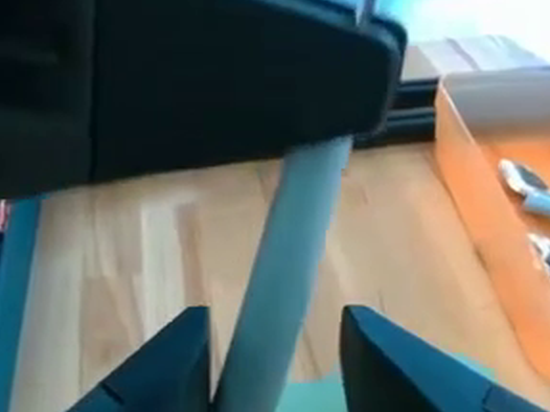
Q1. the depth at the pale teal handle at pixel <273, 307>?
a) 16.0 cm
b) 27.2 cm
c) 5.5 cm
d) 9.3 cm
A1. d

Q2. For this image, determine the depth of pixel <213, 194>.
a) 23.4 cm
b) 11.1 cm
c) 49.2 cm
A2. c

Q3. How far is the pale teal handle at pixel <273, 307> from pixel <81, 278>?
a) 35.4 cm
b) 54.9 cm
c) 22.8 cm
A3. a

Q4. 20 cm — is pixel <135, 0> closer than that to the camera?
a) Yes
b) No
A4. a

